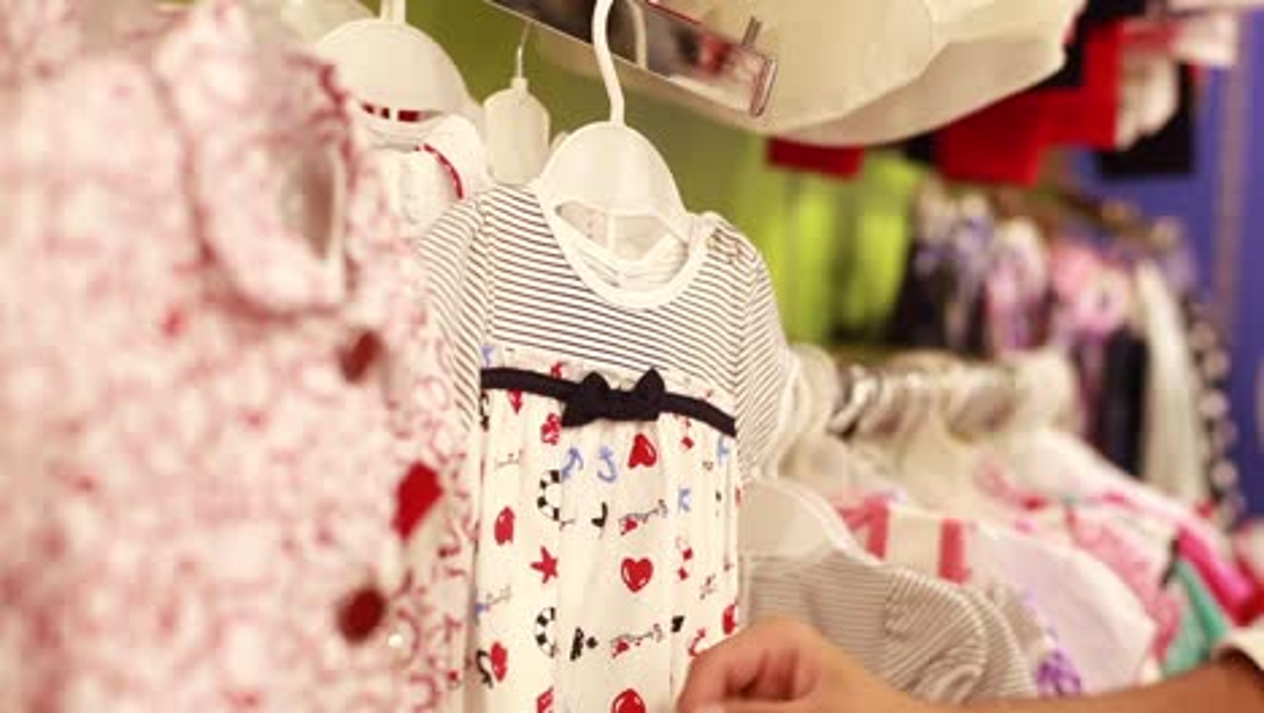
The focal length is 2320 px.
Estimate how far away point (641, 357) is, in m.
1.75
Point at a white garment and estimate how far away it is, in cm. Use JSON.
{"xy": [1170, 395], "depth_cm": 366.1}
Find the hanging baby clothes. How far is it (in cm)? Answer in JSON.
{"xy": [895, 625], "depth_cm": 206.3}
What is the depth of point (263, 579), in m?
1.42
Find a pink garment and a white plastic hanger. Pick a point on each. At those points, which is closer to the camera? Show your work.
Pink garment: pixel (1130, 568), depth ≈ 246.4 cm
White plastic hanger: pixel (517, 128), depth ≈ 184.1 cm
Depths: 184.1 < 246.4
Closer to the camera: white plastic hanger
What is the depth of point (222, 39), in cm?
143.5
